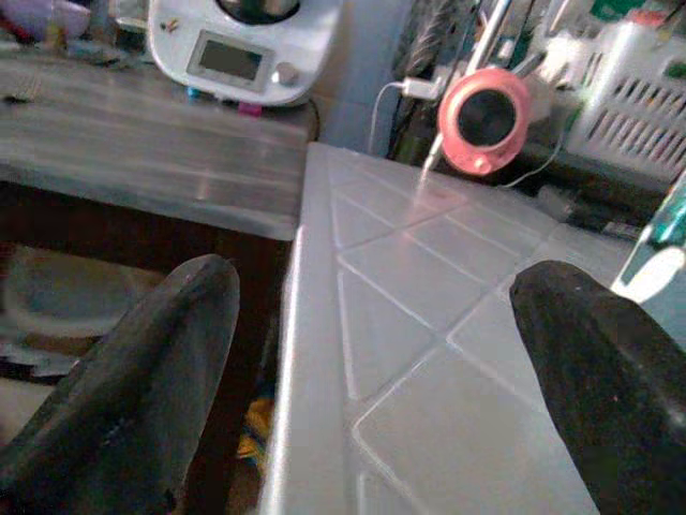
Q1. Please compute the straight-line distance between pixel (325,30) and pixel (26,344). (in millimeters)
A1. approx. 700 millimetres

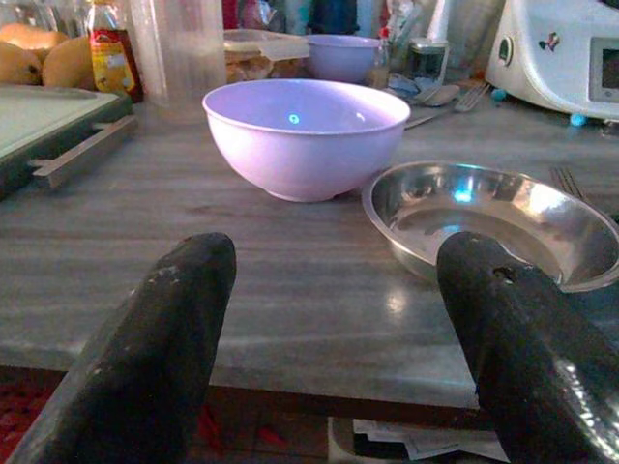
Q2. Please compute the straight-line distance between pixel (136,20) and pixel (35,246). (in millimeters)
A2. approx. 268 millimetres

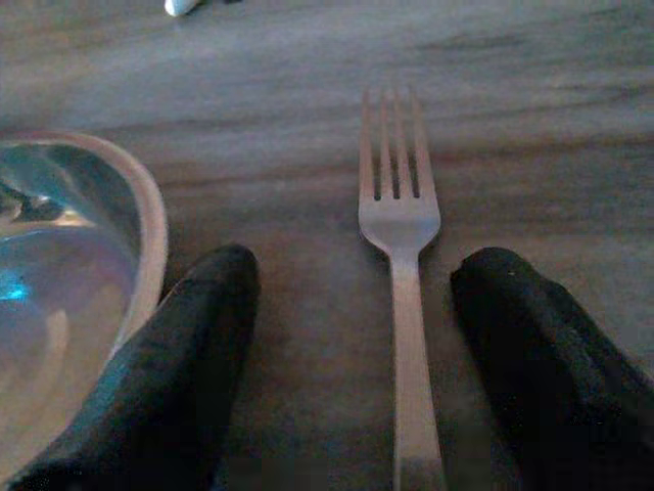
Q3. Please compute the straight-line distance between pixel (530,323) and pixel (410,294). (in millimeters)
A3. approx. 26 millimetres

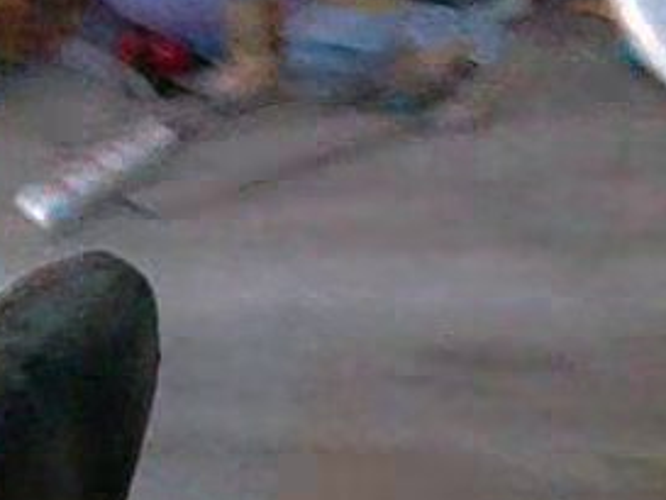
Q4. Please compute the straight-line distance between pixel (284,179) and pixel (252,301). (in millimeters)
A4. approx. 84 millimetres

